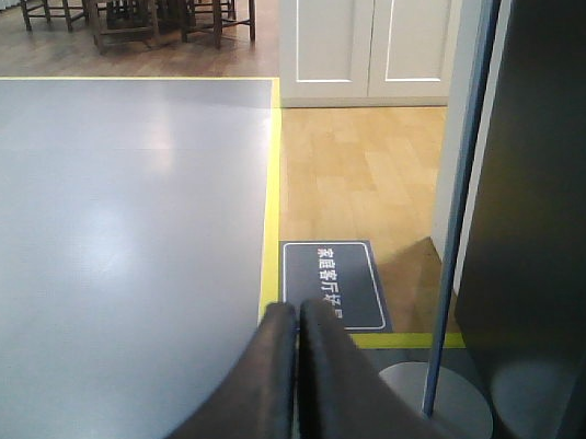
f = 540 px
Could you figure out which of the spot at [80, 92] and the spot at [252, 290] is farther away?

The spot at [80, 92].

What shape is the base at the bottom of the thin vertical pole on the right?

The base is a flat, round disc.

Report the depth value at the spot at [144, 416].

1.21 m.

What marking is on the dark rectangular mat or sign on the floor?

It has white Chinese characters and a thin white border.

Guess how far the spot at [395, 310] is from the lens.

1.49 m.

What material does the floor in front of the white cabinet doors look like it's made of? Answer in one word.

Wood

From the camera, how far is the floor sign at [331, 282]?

1.59 m.

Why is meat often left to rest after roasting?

Resting lets the juices settle back into the meat so that it stays moist when cut.

